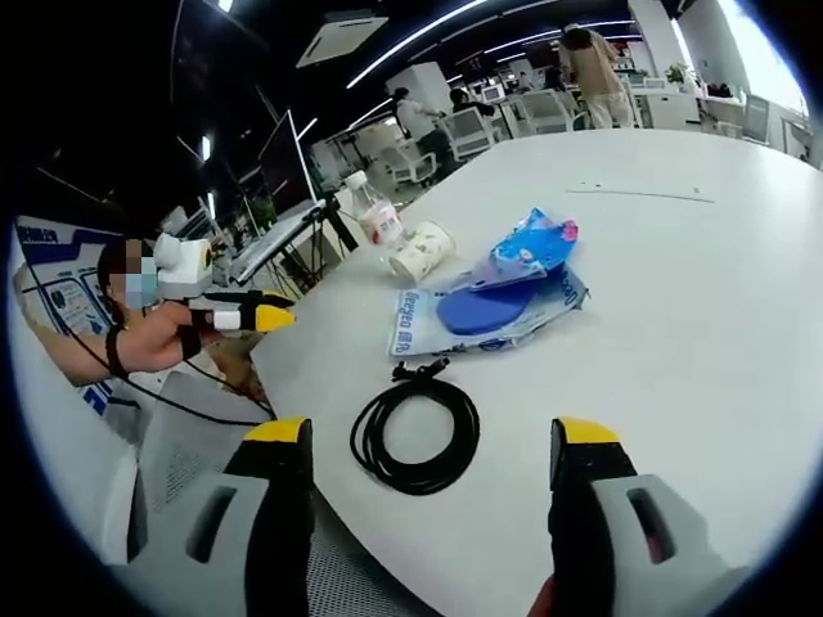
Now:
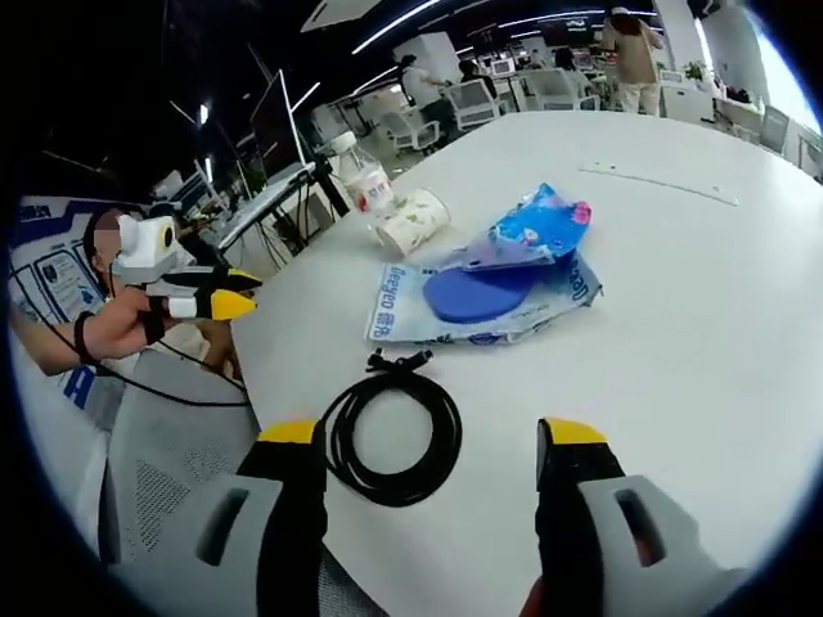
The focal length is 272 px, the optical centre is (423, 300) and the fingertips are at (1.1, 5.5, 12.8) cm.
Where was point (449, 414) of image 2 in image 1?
[468, 411]
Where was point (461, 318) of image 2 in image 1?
[471, 330]
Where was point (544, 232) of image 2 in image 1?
[537, 250]
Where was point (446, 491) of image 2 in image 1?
[467, 477]
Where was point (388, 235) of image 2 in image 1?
[402, 265]
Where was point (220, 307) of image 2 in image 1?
[265, 319]
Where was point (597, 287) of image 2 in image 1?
[584, 290]
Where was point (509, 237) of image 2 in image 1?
[508, 257]
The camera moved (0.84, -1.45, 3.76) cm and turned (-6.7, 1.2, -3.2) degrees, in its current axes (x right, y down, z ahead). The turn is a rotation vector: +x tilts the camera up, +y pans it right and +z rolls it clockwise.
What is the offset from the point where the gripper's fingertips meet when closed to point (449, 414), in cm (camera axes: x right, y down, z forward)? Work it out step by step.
Same point in image 1: (468, 411)
Lens distortion: small
Without the rotation = (468, 411) rotated by (6.7, -1.2, 3.2) degrees = (455, 377)
Disparity in y = 377 − 414 = -37 px
Pixels from centre = 377 − 300 = 77 px
Depth = (focal length × move down − pixels from centre × move ahead) / disparity = (272 × (-1.45) − 77 × 3.76) / (-37) = (-394.4 − 289.52) / (-37) = -683.92 / (-37) = 18.5 cm
Right of the camera ≈ 1.9 cm
Down from the camera ≈ 8.3 cm
Offset = (right, down, depth) − fingertips = (1.9, 8.3, 18.5) − (1.1, 5.5, 12.8) = (0.8, 2.8, 5.7) cm
Would the fingertips close on that exact spot? no
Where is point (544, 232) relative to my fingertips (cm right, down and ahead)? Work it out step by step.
Same point in image 1: (537, 250)
Lens distortion: small
Without the rotation = (537, 250) rotated by (6.7, -1.2, 3.2) degrees = (537, 223)
Disparity in y = 223 − 232 = -9 px, too small to triangulate
Depth ≈ 24.3 cm
Right of the camera ≈ 11.9 cm
Down from the camera ≈ -6.8 cm
Offset = (right, down, depth) − fingertips = (11.9, -6.8, 24.3) − (1.1, 5.5, 12.8) = (10.8, -12.3, 11.5) cm
Would the fingertips close on that exact spot? no
